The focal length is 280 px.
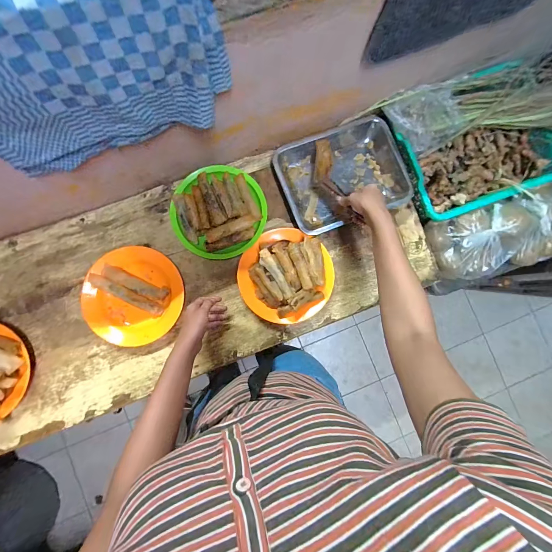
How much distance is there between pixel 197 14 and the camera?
13.05 inches

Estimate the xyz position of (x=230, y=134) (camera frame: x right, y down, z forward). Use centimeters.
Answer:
(-9.1, -28.4, 56.7)

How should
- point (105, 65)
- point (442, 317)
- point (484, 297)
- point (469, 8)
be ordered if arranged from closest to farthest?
point (105, 65) → point (469, 8) → point (484, 297) → point (442, 317)

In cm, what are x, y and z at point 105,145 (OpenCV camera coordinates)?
(-27.6, -21.1, 45.9)

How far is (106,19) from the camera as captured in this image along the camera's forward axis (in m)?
0.314

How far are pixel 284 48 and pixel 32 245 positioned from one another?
66.2cm

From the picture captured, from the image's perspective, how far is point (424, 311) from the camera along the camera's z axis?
15.80 inches

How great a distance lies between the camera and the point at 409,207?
26.91 inches

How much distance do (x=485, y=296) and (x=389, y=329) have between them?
1.240 meters

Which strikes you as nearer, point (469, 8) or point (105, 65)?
point (105, 65)

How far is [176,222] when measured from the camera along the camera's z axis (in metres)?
0.616

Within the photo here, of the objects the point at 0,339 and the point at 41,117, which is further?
the point at 0,339

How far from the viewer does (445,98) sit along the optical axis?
0.616 metres

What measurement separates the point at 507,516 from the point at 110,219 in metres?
0.767

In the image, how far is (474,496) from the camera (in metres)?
0.165

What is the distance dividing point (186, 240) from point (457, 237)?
630mm

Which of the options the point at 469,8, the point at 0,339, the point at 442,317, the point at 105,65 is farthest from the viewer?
the point at 442,317

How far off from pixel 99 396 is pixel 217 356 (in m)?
0.264

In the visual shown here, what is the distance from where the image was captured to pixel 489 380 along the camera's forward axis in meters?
1.371

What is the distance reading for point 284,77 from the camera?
1.539 ft

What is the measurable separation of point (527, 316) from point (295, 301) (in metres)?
1.456

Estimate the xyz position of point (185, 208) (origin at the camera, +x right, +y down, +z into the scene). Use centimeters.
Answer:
(-19.4, -14.4, 60.5)

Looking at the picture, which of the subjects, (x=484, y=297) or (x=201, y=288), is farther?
(x=484, y=297)
